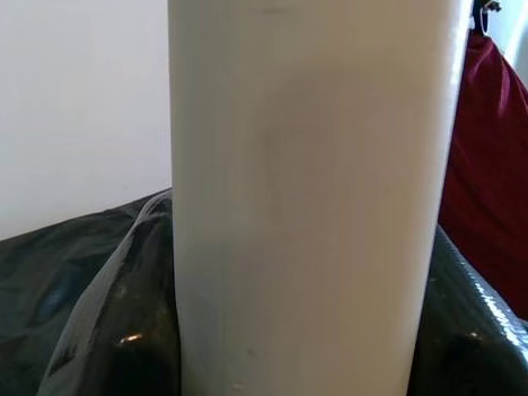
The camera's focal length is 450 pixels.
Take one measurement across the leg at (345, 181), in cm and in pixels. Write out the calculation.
True size ≈ 3.6 cm
Endpoints: (173, 181), (442, 181)
Size in the image = 442 - 173 = 269 px
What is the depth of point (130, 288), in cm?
6.2
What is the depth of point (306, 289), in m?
0.06
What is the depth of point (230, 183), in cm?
5.6
